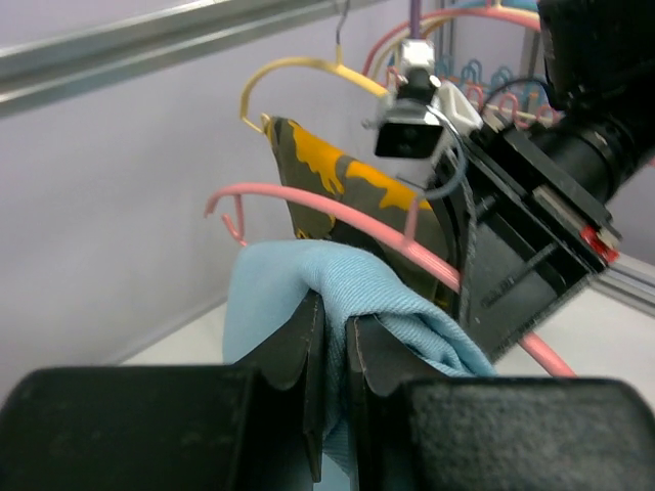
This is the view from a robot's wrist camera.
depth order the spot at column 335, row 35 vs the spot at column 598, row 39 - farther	the spot at column 335, row 35
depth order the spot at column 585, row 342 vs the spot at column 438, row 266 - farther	the spot at column 585, row 342
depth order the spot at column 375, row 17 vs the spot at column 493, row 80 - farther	the spot at column 375, row 17
